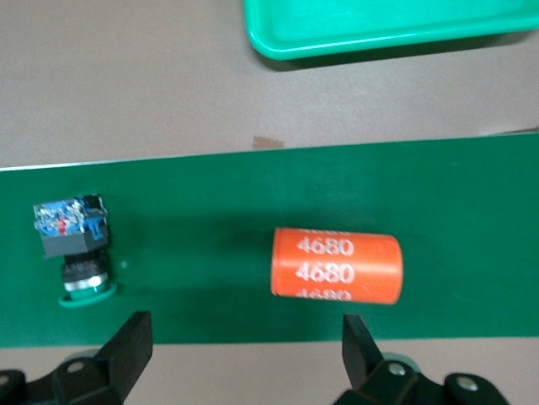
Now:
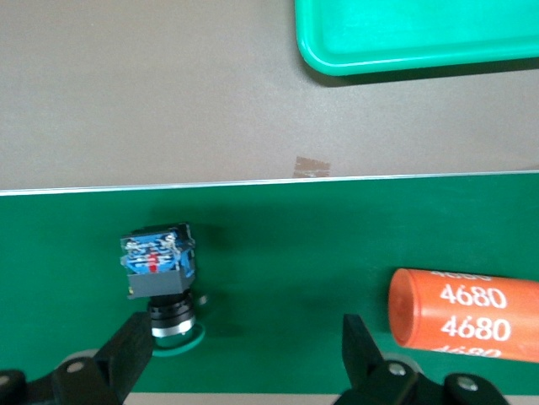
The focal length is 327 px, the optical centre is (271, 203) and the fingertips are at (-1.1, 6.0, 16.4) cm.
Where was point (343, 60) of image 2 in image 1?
[288, 45]
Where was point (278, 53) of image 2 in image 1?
[234, 42]
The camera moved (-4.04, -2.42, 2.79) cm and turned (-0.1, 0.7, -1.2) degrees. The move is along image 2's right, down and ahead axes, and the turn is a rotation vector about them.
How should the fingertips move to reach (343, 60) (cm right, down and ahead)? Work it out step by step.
Same point in image 1: (288, 45)
Lens distortion: small
With the camera's turn undone = (288, 45) rotated by (0.1, -0.7, 1.2) degrees = (287, 45)
Shift in x = 287 - 343 = -56 px
Pixels from centre = 287 - 271 = 16 px
Depth = (focal length * move right - pixels from centre * move ahead) / shift = (327 * (-4.04) - 16 * 2.79) / (-56) = (-1321.08 - 44.64) / (-56) = -1365.72 / (-56) = 24.4 cm
Right of the camera = (x - centre x) * depth / focal length = (343 - 271) * 24.4 / 327 = 5.4 cm
Down from the camera = (y - centre y) * depth / focal length = (60 - 203) * 24.4 / 327 = -10.7 cm
From the fingertips = (right, down, depth) - fingertips = (5.4, -10.7, 24.4) - (-1.1, 6.0, 16.4) = (6.5, -16.7, 8.0) cm
Would the fingertips close on that exact spot? no
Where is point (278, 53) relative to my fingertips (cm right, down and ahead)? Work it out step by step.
Same point in image 1: (234, 42)
Lens distortion: small
With the camera's turn undone = (234, 42) rotated by (0.1, -0.7, 1.2) degrees = (233, 40)
Shift in x = 233 - 278 = -45 px
Pixels from centre = 233 - 271 = -38 px
Depth = (focal length * move right - pixels from centre * move ahead) / shift = (327 * (-4.04) - (-38) * 2.79) / (-45) = (-1321.08 - (-106.02)) / (-45) = -1215.06 / (-45) = 27.0 cm
Right of the camera = (x - centre x) * depth / focal length = (278 - 271) * 27.0 / 327 = 0.6 cm
Down from the camera = (y - centre y) * depth / focal length = (53 - 203) * 27.0 / 327 = -12.4 cm
From the fingertips = (right, down, depth) - fingertips = (0.6, -12.4, 27.0) - (-1.1, 6.0, 16.4) = (1.7, -18.4, 10.6) cm
Would the fingertips close on that exact spot? no
